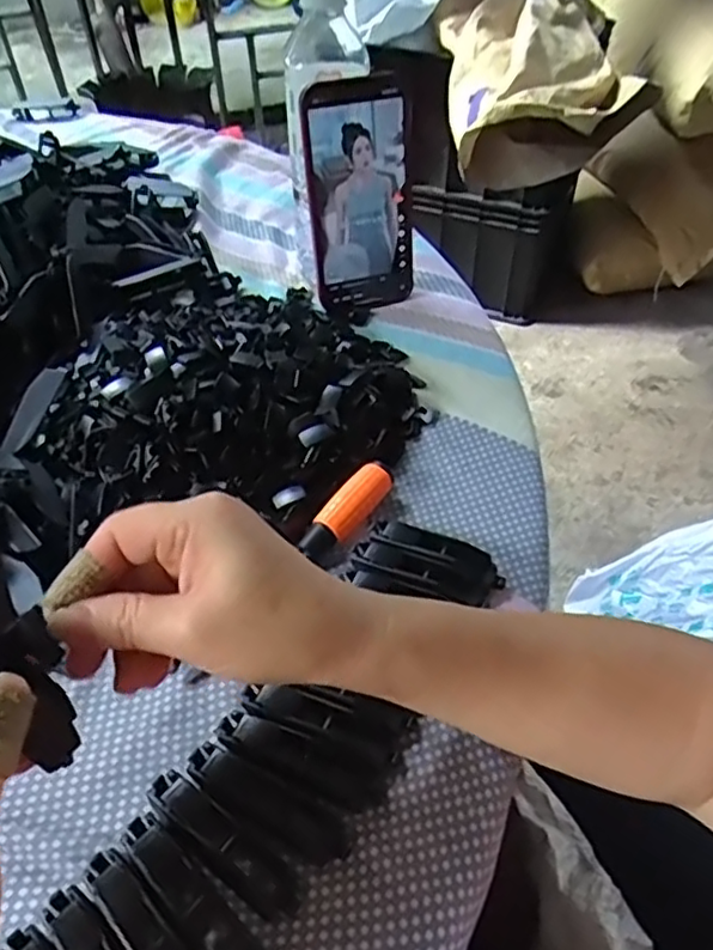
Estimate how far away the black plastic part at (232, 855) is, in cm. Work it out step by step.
Edge pixels: (157, 780), (295, 910)
True size parallel to the image plane ≈ 7.7 cm
Size in the image = √((295 − 157)² + (910 − 780)²) = 190 px
Focal length ≈ 720 px
Distance = focal length × true size ÷ size in the image = 720 × 7.7 ÷ 190 = 29.2 cm
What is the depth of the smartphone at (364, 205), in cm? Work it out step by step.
Edge pixels: (351, 78), (361, 309)
True size parallel to the image plane ≈ 16.7 cm
Size in the image = √((361 − 351)² + (309 − 78)²) = 231 px
Distance = focal length × true size ÷ size in the image = 720 × 16.7 ÷ 231 = 52.1 cm
